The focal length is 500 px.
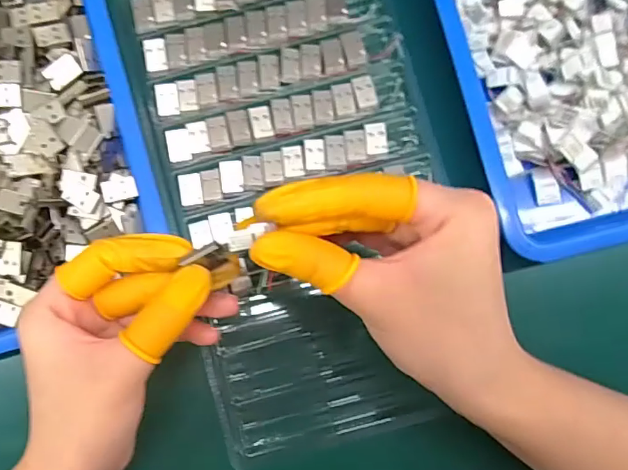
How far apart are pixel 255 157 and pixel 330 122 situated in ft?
0.161

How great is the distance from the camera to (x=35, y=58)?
0.876 feet

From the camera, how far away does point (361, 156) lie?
0.306 metres

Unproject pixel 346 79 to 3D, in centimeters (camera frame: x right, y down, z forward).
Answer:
(1.5, -9.0, 31.3)

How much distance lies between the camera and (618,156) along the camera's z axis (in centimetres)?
31.9

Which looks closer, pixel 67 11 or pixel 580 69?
pixel 67 11

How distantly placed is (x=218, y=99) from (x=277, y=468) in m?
0.218

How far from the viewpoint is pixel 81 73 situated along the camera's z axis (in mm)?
270

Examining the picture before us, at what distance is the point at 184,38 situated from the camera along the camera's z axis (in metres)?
0.301

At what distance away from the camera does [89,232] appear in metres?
0.260

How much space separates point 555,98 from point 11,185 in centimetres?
30.8

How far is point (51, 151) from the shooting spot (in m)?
0.252

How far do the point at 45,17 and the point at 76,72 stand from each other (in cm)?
3.8

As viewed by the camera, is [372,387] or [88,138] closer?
[88,138]

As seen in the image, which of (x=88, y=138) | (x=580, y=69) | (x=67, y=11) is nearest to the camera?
(x=88, y=138)

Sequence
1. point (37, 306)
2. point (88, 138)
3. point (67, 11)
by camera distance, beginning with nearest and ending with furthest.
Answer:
1. point (37, 306)
2. point (88, 138)
3. point (67, 11)

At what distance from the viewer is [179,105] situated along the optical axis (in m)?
0.295

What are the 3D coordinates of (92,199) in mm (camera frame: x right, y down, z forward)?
(-118, -19, 252)

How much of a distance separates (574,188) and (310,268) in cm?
19.5

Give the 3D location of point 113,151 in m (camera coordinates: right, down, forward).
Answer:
(-0.114, -0.047, 0.273)

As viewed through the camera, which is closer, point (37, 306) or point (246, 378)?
point (37, 306)

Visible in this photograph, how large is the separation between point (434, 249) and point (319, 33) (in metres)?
0.173

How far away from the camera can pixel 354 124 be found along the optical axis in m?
0.310
